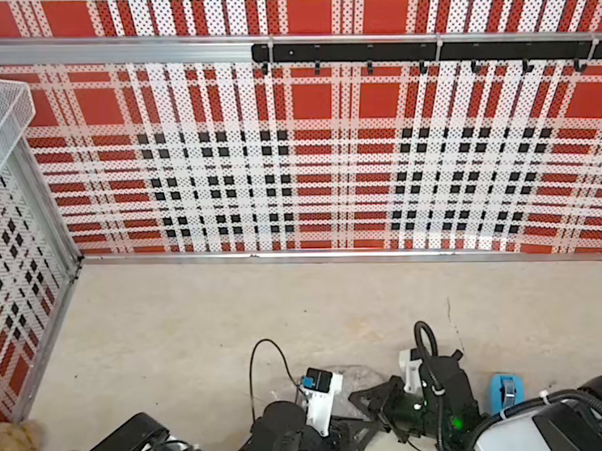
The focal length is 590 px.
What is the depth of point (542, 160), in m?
1.113
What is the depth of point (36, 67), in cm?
95.3
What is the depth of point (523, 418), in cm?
64.9
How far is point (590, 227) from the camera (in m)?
1.236
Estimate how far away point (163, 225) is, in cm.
123.5
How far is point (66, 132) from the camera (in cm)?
104.7
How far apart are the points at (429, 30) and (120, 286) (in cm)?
76.7
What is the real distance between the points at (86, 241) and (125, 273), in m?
0.108
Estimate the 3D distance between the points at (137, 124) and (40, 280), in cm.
38.2
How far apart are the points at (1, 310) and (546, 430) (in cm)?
91.5
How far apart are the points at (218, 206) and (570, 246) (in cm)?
74.5
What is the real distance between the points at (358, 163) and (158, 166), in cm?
37.8
